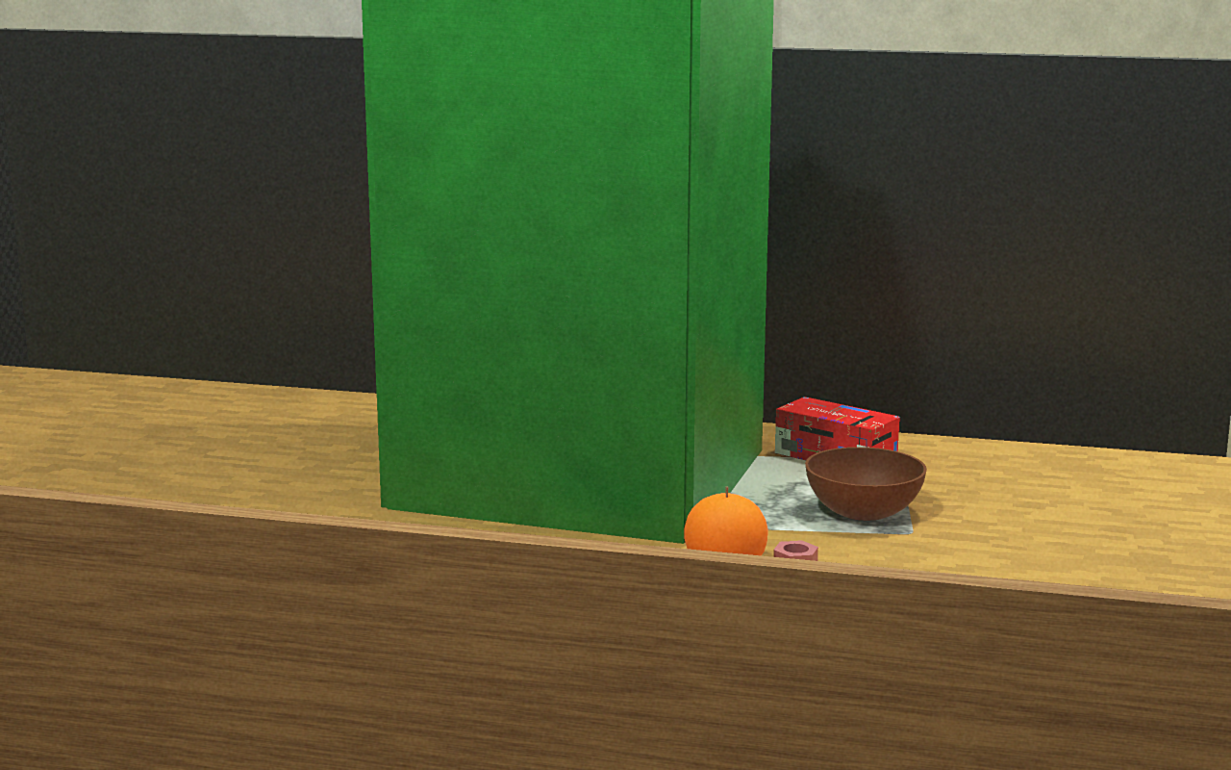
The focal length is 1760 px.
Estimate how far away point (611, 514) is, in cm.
178.0
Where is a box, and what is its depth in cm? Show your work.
Location: (831, 428)
Opposite edges: (775, 428), (898, 428)
Size in pixels = 898 - 775 = 123 px
Real size ≈ 14.1 cm
Distance = focal length · real size / size in pixels = 1760 · 14.1 / 123 = 201.8 cm
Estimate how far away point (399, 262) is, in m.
1.78
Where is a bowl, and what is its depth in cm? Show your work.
Location: (865, 473)
Opposite edges: (809, 480), (920, 487)
Size in pixels = √((920 - 809)² + (487 - 480)²) = 111 px
Real size ≈ 11.4 cm
Distance = focal length · real size / size in pixels = 1760 · 11.4 / 111 = 180.8 cm
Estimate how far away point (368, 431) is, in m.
2.12
